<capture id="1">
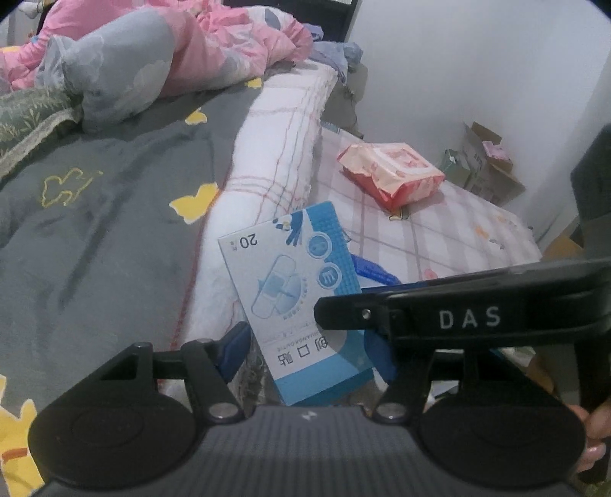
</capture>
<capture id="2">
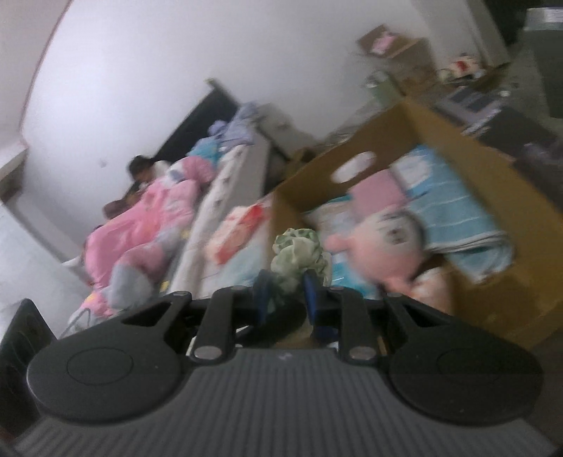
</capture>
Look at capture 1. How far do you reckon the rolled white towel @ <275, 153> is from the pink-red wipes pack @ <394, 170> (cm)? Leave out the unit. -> 17.9
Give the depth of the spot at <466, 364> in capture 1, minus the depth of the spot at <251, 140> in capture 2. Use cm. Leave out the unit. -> -144.3
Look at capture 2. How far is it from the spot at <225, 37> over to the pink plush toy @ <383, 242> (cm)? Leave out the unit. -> 191.1
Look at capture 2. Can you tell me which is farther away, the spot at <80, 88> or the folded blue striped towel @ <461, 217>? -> spot at <80, 88>
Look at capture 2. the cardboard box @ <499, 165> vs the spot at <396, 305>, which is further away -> cardboard box @ <499, 165>
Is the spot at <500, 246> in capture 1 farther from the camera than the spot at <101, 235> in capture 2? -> No
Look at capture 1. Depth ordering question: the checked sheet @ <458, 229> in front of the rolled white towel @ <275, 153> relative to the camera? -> No
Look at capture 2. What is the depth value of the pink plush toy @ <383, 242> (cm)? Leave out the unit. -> 27.5
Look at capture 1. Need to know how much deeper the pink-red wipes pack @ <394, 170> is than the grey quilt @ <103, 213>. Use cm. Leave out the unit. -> 18.7
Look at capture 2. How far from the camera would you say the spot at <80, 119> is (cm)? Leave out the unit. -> 189.2
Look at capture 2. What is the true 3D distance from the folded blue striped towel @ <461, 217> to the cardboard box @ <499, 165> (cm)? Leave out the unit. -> 9.4
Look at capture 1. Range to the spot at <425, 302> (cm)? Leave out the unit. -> 8.2
